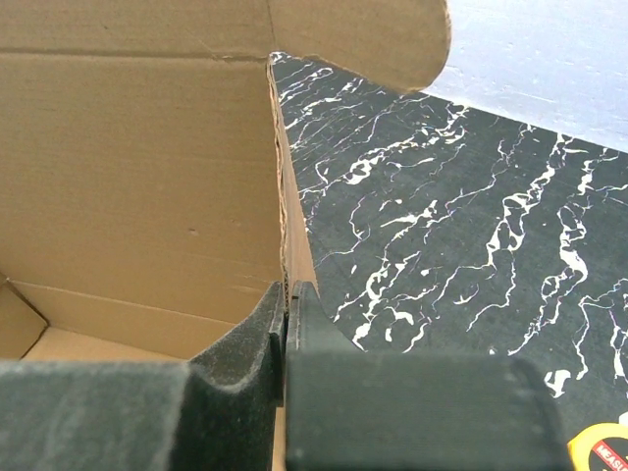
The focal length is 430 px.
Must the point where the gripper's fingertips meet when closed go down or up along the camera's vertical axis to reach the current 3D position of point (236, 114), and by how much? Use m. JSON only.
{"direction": "up", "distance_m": 0.056}

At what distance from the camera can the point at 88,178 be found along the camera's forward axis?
17.5 cm

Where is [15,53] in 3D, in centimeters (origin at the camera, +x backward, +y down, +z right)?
(-13.2, -5.7, -9.4)

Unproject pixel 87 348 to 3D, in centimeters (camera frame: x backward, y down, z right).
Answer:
(-33.0, 8.9, -17.8)

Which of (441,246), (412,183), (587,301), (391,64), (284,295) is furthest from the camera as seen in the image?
(412,183)

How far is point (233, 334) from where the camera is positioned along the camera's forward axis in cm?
9.4

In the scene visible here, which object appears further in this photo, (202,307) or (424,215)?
(424,215)

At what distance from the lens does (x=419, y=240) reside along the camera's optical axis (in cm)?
38.3

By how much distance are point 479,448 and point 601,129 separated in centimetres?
52.8

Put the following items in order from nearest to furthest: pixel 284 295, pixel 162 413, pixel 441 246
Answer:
pixel 162 413 < pixel 284 295 < pixel 441 246

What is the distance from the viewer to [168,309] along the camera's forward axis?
0.829ft

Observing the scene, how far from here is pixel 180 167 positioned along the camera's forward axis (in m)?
0.16

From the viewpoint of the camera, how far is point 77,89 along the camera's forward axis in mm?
138

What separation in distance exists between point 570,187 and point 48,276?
0.45m

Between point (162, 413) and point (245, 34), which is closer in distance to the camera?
point (162, 413)

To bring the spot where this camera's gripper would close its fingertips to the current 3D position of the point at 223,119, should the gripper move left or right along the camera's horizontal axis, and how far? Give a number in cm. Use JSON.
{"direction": "left", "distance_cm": 2.0}

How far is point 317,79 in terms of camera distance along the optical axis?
2.019ft

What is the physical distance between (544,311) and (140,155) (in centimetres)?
30.3

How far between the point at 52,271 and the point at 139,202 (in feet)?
0.41

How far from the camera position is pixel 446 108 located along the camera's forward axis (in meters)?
0.53

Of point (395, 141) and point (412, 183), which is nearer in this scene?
point (412, 183)

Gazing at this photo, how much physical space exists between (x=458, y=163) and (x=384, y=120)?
0.12 meters

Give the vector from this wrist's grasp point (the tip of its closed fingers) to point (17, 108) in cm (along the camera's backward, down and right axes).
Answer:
(-0.3, -6.5, -9.9)

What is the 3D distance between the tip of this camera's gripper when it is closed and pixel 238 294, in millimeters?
73

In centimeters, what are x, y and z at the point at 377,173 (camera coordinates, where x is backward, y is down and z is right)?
(-45.5, -6.6, 6.7)

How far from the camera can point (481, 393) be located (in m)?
0.03

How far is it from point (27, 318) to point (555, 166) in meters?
0.50
